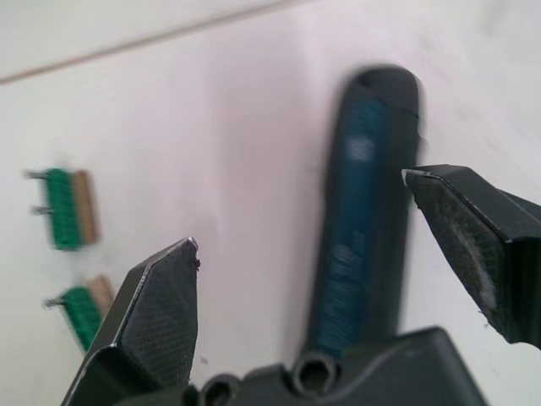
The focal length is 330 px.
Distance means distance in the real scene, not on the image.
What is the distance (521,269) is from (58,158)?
196 millimetres

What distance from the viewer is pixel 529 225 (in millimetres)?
62

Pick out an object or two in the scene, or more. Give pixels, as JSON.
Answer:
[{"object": "screwdriver", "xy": [364, 219]}]

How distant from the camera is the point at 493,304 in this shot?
0.223 feet

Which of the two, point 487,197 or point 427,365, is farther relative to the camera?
point 487,197

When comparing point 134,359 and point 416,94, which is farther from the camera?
point 416,94

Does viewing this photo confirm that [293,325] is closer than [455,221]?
No

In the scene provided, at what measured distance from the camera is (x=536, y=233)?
0.195 ft

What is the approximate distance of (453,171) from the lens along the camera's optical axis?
3.29 inches

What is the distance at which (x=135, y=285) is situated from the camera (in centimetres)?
7.6

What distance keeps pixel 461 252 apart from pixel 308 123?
0.098 meters

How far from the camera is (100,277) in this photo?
0.156 meters

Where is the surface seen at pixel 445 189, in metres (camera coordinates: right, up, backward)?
(0.043, 0.003, -0.080)

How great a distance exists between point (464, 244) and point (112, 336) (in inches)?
3.06

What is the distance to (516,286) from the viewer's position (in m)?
0.062

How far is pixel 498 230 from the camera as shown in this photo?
2.47 inches

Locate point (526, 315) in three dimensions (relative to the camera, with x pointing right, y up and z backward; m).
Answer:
(0.049, -0.022, -0.063)

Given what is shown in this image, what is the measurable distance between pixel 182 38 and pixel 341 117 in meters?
0.101
